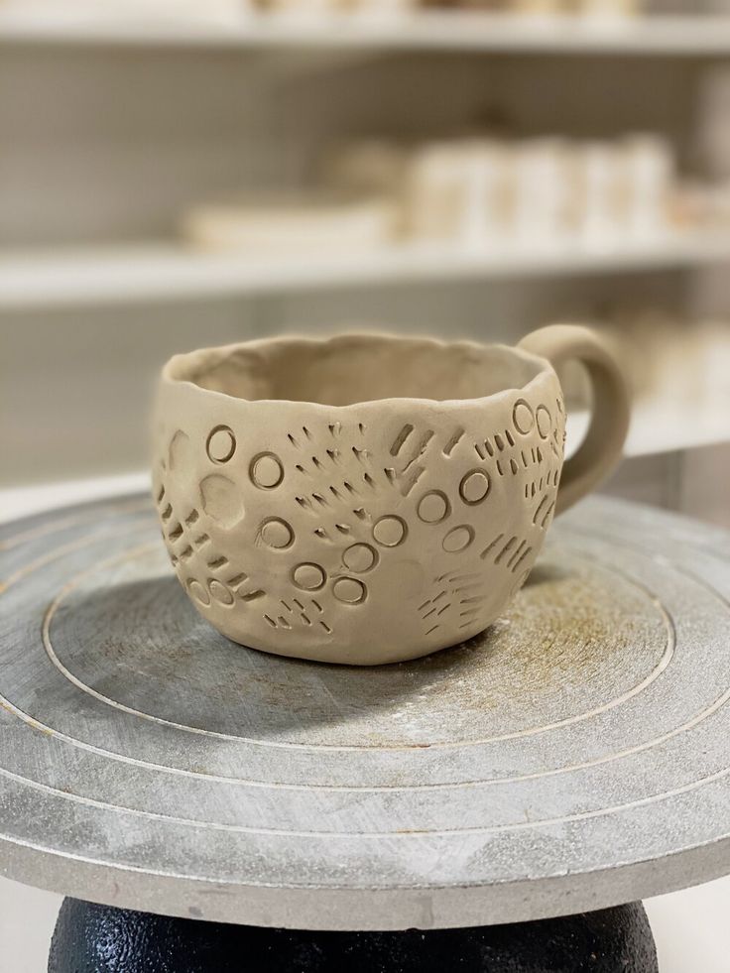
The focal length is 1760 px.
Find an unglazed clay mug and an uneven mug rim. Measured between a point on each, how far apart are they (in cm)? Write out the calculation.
Unglazed clay mug: pixel (372, 484), depth ≈ 41.6 cm
Uneven mug rim: pixel (342, 339), depth ≈ 50.7 cm
Gap in the image plane ≈ 4.3 cm
Depth gap = 50.7 − 41.6 = 9.1 cm
Total distance = √(gap in the image plane² + depth gap²) = √(4.3² + 9.1²) = 10.1 cm
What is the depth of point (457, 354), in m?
0.498
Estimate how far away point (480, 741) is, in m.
0.402
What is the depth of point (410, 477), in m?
0.417
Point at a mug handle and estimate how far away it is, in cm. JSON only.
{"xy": [603, 406], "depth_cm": 49.3}
